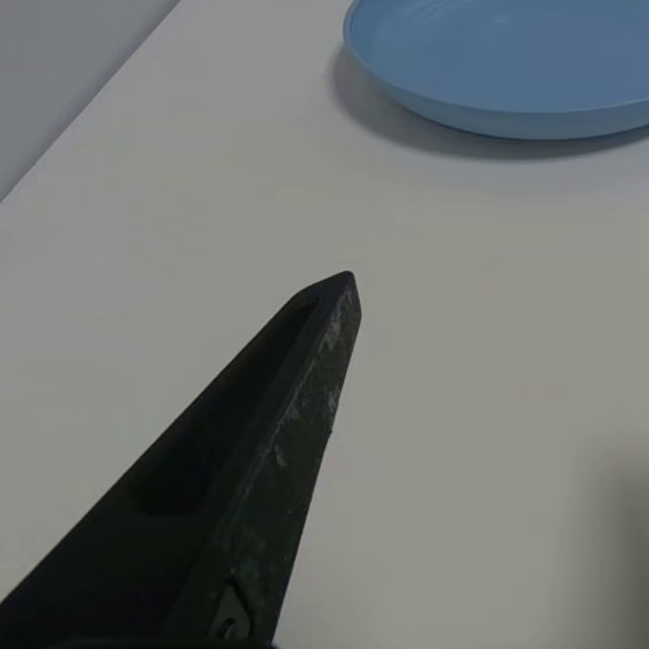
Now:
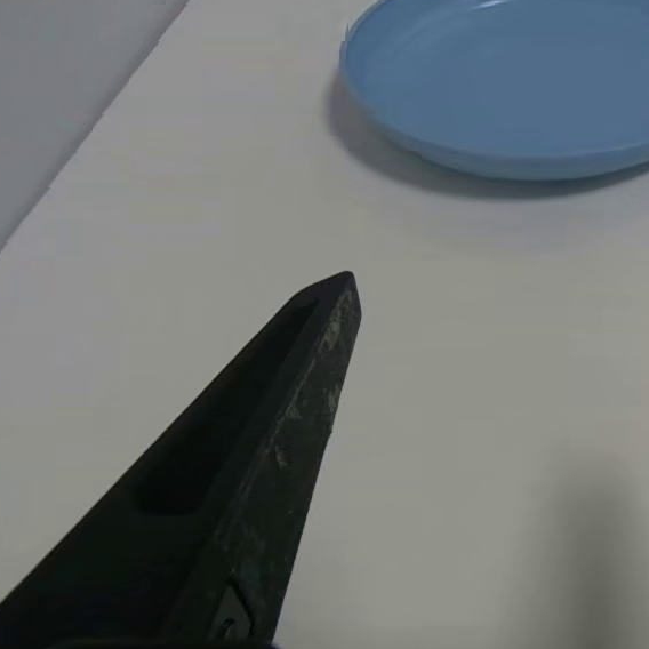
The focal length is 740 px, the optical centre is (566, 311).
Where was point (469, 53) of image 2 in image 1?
[475, 26]
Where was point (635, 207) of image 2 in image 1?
[644, 167]
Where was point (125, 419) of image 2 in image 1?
[117, 366]
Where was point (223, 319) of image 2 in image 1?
[221, 271]
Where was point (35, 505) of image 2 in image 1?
[22, 448]
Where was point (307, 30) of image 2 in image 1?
[314, 8]
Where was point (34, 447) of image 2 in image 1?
[23, 392]
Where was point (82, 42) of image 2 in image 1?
[88, 11]
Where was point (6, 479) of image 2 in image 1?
out of view
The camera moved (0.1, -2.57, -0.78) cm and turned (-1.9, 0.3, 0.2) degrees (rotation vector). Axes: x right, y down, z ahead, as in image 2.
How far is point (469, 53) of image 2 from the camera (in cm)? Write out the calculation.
Match in image 1: (475, 26)
Lens distortion: small
With the camera's turn undone = (475, 26) rotated by (1.9, -0.3, -0.2) degrees = (469, -2)
Parallax in y = -2 - 53 = -55 px
Pixels from centre = -2 - 311 = -313 px
Depth = (focal length * move down - pixels from centre * move ahead) / parallax = (740 * (-2.57) - (-313) * (-0.78)) / (-55) = (-1901.8 - 244.14) / (-55) = -2145.94 / (-55) = 39.0 cm
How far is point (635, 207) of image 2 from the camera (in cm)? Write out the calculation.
Match in image 1: (644, 167)
Lens distortion: small
With the camera's turn undone = (644, 167) rotated by (1.9, -0.3, -0.2) degrees = (640, 141)
Parallax in y = 141 - 207 = -66 px
Pixels from centre = 141 - 311 = -170 px
Depth = (focal length * move down - pixels from centre * move ahead) / parallax = (740 * (-2.57) - (-170) * (-0.78)) / (-66) = (-1901.8 - 132.6) / (-66) = -2034.4 / (-66) = 30.8 cm
